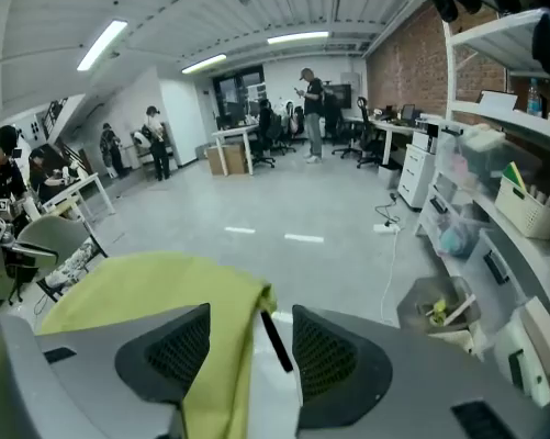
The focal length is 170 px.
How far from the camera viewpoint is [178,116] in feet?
11.450

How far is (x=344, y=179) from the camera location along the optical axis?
7.394 ft

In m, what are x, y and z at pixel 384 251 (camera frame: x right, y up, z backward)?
(0.808, -0.227, -1.114)

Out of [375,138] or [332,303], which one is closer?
[332,303]

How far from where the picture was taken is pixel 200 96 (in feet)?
13.647

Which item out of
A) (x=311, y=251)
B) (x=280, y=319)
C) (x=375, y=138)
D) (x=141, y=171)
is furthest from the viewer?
(x=141, y=171)

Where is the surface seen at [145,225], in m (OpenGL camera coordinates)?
(-1.551, -0.061, -1.638)

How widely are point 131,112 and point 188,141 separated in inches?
73.14

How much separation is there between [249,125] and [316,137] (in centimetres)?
119.6

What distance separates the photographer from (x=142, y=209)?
2.045 meters

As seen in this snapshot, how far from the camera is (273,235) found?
134.6 centimetres

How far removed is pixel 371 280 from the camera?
932mm

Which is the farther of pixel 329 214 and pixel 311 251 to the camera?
pixel 329 214

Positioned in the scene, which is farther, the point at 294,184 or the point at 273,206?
the point at 294,184

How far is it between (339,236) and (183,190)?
237.9 centimetres

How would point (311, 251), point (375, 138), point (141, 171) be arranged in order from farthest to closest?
point (141, 171)
point (375, 138)
point (311, 251)

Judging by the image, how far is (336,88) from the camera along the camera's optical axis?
3871mm

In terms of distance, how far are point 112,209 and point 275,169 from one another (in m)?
2.921

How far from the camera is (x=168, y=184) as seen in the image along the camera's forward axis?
281.9cm

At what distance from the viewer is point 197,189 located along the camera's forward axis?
2.402 meters

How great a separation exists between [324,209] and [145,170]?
4487 mm

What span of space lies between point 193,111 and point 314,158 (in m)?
3.801

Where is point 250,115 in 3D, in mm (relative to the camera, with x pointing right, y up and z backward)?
(-472, 2261, -3265)
